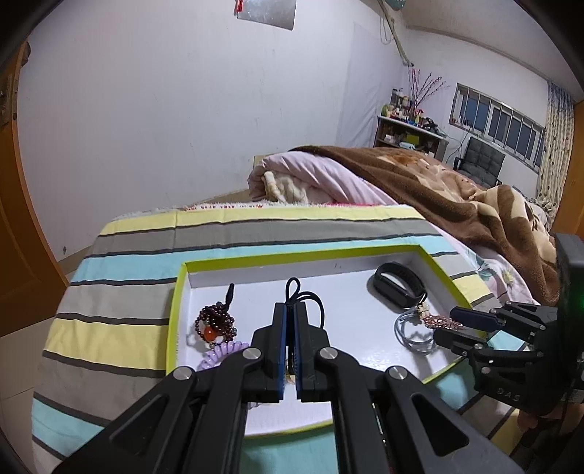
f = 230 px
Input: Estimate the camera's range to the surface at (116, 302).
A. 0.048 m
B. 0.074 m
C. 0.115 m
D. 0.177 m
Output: D. 0.177 m
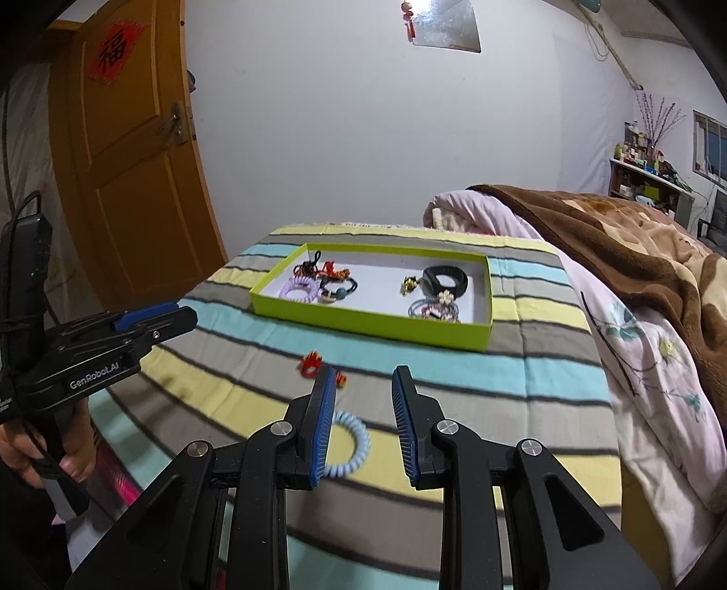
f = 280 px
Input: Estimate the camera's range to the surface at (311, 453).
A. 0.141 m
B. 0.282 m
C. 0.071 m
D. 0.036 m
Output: C. 0.071 m
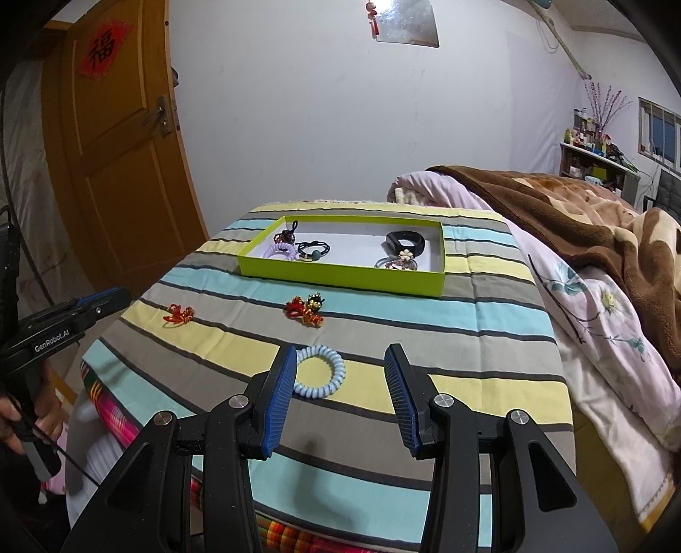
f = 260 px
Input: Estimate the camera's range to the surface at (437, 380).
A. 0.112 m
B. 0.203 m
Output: B. 0.203 m
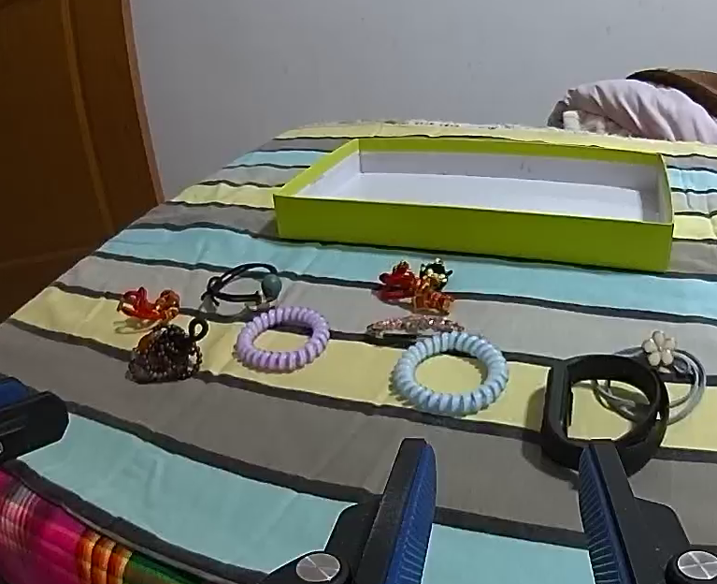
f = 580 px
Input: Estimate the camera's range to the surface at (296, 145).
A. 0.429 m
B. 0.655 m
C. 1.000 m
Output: B. 0.655 m
